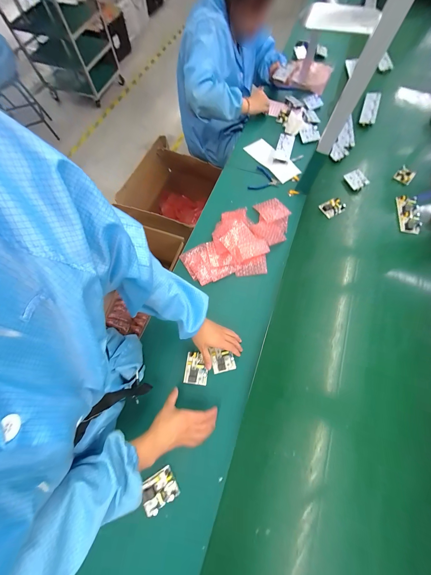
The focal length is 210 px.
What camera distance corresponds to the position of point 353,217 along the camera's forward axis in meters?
0.828

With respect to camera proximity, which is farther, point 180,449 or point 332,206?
point 332,206

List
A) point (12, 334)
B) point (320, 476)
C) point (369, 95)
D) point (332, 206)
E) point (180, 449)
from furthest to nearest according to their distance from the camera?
point (369, 95), point (332, 206), point (180, 449), point (320, 476), point (12, 334)

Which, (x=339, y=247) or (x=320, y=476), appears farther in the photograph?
(x=339, y=247)

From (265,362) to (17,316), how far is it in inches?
27.47

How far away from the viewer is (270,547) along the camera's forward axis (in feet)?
1.702

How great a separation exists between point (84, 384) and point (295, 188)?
0.905 meters

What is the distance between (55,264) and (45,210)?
55 mm

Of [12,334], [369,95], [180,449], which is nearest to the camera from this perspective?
[12,334]

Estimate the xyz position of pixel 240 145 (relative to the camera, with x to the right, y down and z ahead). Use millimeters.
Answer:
(112, -640, 953)

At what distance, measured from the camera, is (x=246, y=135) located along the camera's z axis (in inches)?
38.59

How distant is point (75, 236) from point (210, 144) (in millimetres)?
1221

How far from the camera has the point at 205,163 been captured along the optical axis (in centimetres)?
118.6

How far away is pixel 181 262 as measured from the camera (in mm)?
726

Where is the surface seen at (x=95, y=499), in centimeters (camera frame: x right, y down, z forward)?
(-17.6, 31.0, 30.9)

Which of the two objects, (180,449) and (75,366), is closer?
(75,366)

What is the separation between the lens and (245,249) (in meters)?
0.665

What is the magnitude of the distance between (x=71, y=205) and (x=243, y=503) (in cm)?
80.2

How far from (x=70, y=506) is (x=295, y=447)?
1.661 ft

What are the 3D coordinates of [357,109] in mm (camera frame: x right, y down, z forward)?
(723, -907, 1076)

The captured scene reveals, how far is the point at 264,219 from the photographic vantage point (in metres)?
0.761

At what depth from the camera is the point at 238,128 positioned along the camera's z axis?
117.4 cm

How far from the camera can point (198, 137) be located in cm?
116.5
